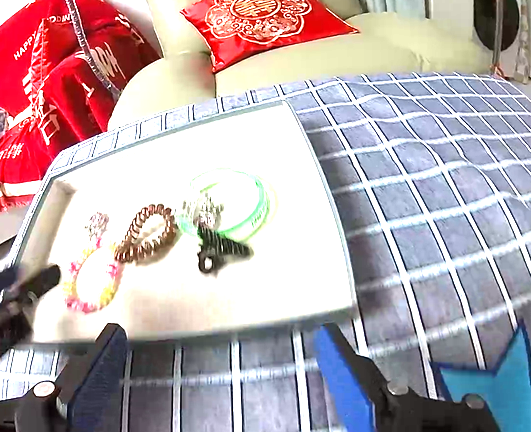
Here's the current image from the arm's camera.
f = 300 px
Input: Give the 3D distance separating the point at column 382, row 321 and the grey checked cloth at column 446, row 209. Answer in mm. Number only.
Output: 109
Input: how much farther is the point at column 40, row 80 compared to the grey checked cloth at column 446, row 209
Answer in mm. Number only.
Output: 502
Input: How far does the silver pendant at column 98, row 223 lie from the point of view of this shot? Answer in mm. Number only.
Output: 256
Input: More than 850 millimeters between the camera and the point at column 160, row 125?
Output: no
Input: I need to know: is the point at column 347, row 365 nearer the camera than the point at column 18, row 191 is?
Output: yes
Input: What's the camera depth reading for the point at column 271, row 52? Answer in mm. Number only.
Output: 681
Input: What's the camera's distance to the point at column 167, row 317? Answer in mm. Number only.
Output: 190
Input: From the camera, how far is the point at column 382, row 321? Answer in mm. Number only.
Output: 167
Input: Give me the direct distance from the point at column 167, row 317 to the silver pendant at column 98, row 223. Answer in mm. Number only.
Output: 131
